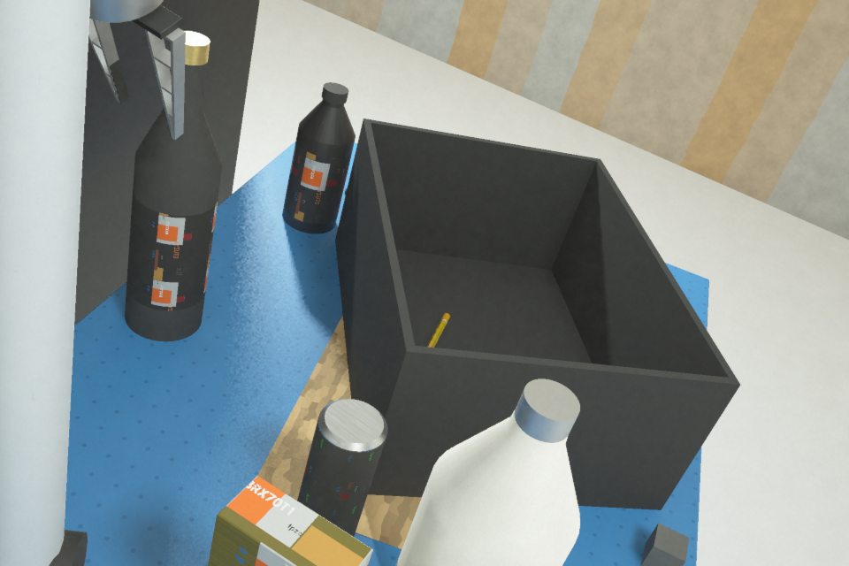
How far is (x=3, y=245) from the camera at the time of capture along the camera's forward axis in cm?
38.0

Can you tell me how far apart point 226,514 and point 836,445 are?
2.077 m

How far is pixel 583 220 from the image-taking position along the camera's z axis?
105.5cm

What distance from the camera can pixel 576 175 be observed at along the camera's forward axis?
1047 millimetres

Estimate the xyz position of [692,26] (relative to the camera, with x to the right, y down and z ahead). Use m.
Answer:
(1.003, -0.957, 3.166)

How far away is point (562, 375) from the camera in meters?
0.695

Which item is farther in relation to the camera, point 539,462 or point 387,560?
point 387,560

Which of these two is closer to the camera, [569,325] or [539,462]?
[539,462]

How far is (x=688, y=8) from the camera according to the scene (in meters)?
3.145

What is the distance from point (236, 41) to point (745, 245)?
2259 mm

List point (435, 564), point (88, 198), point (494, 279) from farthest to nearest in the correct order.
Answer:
point (494, 279)
point (88, 198)
point (435, 564)

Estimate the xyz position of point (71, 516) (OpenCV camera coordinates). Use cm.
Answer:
(-27.6, 18.2, 66.1)

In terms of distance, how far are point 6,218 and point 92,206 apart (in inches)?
26.73

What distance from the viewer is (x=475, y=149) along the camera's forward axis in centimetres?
100.4

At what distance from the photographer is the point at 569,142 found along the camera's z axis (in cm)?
331.7

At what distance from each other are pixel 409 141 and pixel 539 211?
20.0cm

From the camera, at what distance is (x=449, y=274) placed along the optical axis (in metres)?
1.061
